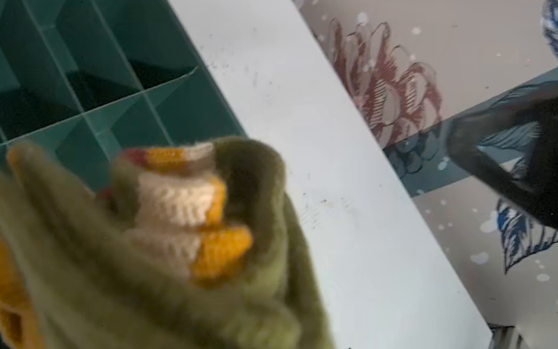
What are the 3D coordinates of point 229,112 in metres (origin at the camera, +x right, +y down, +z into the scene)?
(-0.046, -0.052, 0.377)

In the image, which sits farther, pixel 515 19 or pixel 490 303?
pixel 490 303

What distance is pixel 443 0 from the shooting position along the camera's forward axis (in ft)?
2.15

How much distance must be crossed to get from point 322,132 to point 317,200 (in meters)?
0.10

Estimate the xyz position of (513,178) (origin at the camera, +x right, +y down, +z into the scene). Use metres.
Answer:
(0.107, -0.001, 0.239)

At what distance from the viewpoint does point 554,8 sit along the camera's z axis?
23.43 inches

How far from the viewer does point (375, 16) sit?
0.71 meters

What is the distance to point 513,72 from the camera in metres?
0.64

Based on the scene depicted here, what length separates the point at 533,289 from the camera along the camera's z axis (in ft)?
2.45

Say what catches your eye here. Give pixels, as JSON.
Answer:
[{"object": "socks", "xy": [173, 303]}]

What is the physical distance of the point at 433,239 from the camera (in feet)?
2.37

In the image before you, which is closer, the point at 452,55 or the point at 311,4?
the point at 452,55

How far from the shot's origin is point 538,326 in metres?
0.77

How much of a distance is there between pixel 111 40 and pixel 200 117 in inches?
3.86

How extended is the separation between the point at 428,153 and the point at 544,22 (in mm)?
228

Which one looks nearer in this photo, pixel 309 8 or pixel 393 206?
pixel 393 206

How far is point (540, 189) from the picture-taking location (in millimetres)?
241
